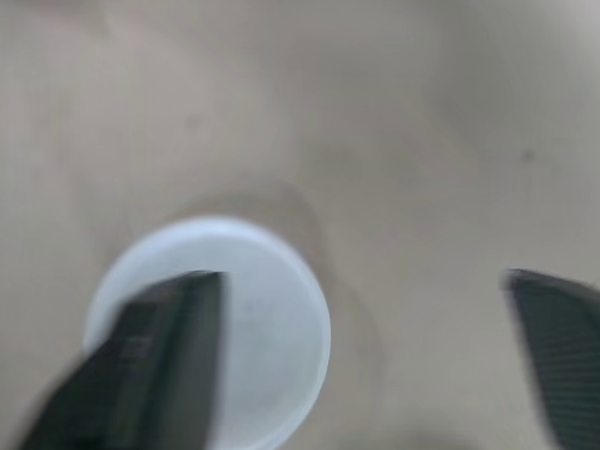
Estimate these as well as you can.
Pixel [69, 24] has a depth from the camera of 0.177 meters.
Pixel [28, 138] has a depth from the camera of 0.165 meters.
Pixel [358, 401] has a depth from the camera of 0.139 meters.
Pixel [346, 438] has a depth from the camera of 0.136 meters.
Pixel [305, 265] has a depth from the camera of 0.149 meters.
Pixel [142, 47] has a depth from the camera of 0.174 meters.
